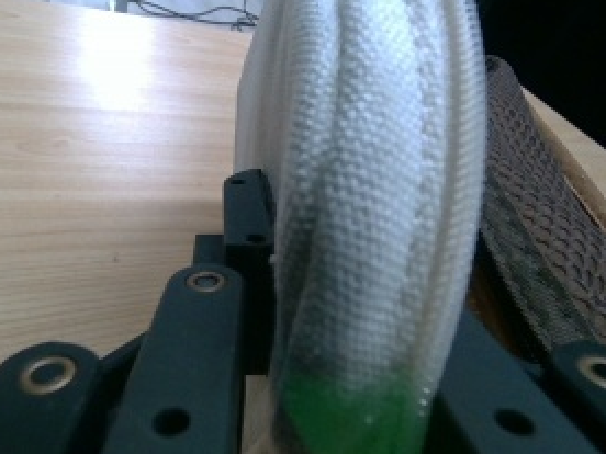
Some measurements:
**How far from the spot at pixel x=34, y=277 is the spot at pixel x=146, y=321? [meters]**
0.053

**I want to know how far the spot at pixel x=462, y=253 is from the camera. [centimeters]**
6.6

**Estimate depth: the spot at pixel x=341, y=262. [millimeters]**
65

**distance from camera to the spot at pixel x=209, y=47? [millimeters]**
433

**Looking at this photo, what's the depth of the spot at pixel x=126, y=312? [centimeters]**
20.2

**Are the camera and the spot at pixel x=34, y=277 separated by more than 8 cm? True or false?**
True.

